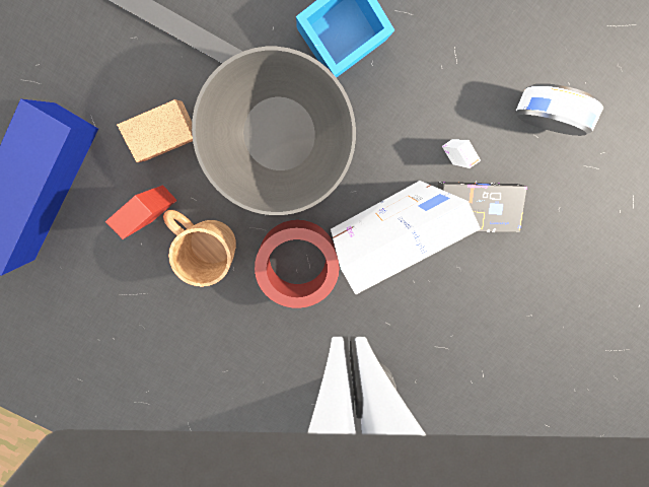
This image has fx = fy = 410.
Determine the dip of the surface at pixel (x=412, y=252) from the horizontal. about 0°
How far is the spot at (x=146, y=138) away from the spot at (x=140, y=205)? about 9 centimetres
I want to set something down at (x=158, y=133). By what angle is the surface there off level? about 0°
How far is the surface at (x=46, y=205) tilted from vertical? about 0°
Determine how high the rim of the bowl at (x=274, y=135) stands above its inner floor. about 8 centimetres
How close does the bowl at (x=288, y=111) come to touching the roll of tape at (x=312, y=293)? about 3 centimetres
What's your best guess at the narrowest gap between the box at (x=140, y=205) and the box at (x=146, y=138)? about 3 centimetres
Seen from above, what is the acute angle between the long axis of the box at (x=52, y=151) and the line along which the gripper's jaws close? about 59°
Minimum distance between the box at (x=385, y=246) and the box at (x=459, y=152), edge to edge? about 5 centimetres
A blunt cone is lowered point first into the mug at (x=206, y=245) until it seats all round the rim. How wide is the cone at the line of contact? about 6 centimetres
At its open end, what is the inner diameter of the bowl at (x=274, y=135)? about 16 centimetres
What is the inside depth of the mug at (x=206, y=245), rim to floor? about 6 centimetres
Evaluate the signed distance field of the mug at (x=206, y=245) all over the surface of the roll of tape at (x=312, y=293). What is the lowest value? about 3 centimetres
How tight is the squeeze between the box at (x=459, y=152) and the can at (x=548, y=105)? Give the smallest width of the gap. about 7 centimetres
